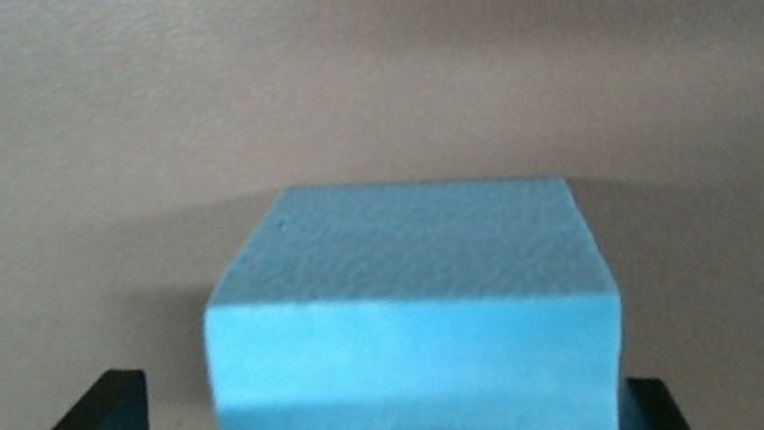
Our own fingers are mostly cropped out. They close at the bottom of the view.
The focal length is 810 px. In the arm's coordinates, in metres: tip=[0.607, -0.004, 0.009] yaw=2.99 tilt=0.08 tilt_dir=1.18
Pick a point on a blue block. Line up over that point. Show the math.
Blue block: pixel (414, 414)
Going straight down, the gripper lands at: (385, 425)
Gap right in the picture ~ 0.010 m
Gap up in the picture ~ 0.030 m
Picture right, in the arm's axes = (cos(yaw), sin(yaw)) = (cos(2.99), sin(2.99)) = (-0.989, 0.151)
Picture up, in the arm's axes = (-sin(yaw), cos(yaw)) = (-0.151, -0.989)
Move = gap right * picture right + gap up * picture up = 0.010 * (-0.989, 0.151) + 0.030 * (-0.151, -0.989) = (-0.014, -0.028) m
New position = tip + move = (0.607, -0.004) + (-0.014, -0.028) = (0.593, -0.032) m
Distance to move = sqrt((-0.014)**2 + (-0.028)**2) = 0.031 m
Lined up before the move (within 0.02 m)? 0.031 >= 0.02, so no
